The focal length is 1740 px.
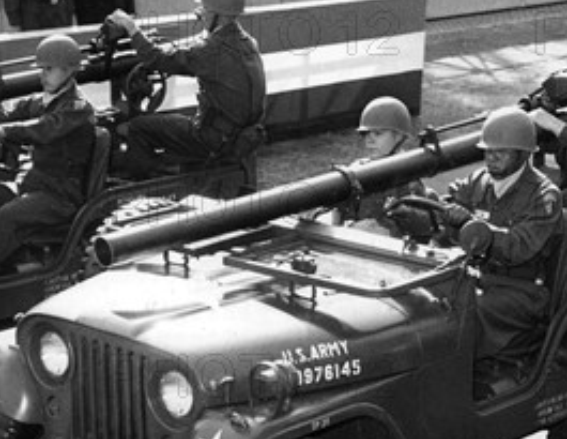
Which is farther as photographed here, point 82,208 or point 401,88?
point 401,88

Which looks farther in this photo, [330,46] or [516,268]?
[330,46]

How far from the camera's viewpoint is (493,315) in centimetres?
763

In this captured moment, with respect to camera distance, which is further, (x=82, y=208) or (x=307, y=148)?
(x=307, y=148)

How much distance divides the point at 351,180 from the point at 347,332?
1.27 metres

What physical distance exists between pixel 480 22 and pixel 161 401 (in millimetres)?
15495

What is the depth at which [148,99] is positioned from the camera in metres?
10.6

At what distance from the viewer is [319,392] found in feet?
21.6

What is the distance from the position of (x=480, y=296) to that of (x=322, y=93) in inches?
296

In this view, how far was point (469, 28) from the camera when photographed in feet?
68.4

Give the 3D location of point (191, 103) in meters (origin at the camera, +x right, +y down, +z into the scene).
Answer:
(-0.75, -0.94, 14.11)

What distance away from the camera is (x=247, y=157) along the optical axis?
410 inches

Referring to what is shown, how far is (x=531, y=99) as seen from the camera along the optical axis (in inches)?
345

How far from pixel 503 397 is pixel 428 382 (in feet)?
1.99

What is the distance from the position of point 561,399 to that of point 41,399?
2339 mm

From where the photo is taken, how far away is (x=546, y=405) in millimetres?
7656

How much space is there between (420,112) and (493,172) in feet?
26.2

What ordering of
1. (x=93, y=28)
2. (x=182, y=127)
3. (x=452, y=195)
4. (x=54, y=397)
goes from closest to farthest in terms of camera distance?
(x=54, y=397) < (x=452, y=195) < (x=182, y=127) < (x=93, y=28)

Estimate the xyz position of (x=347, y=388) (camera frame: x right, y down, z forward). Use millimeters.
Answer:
(246, 647, 6686)

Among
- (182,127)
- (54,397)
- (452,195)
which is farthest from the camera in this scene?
(182,127)

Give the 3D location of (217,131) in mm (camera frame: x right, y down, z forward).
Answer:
(-391, -518, 10263)

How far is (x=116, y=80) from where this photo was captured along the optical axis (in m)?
10.5

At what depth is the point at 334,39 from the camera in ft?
49.0
